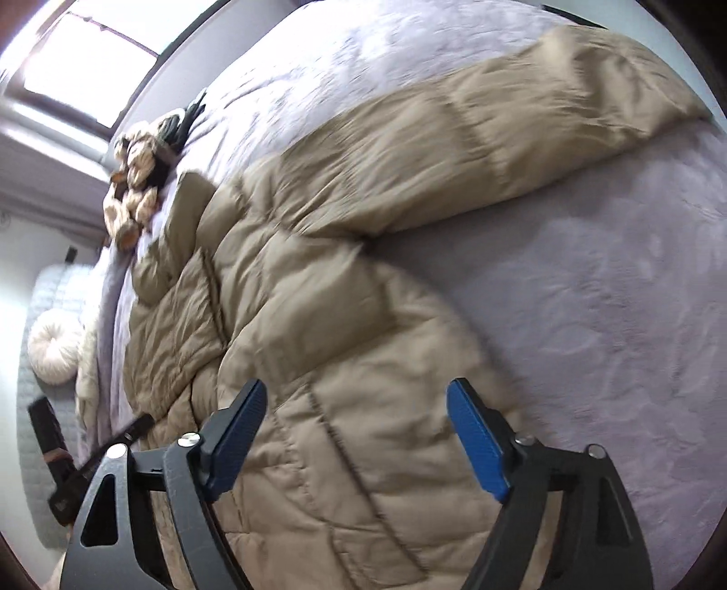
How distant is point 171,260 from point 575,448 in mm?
460

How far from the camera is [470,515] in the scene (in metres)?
0.095

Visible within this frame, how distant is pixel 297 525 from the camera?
0.443 feet

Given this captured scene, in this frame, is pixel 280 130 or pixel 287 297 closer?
pixel 287 297

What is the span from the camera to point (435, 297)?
15.5 centimetres

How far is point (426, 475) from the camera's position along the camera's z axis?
0.376 feet

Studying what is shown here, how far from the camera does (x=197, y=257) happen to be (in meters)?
0.306

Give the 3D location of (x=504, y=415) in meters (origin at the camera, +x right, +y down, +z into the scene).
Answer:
(0.072, 0.053, 0.117)

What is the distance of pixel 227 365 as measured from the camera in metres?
0.207

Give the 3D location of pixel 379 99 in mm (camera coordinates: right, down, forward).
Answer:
(20, -195, 209)

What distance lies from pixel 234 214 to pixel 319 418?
0.767ft

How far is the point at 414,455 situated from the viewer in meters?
0.121

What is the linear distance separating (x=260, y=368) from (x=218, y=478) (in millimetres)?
125

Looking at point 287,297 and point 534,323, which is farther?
point 287,297

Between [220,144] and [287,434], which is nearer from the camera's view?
[287,434]

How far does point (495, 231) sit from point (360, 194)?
0.088 m

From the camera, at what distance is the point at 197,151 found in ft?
1.851
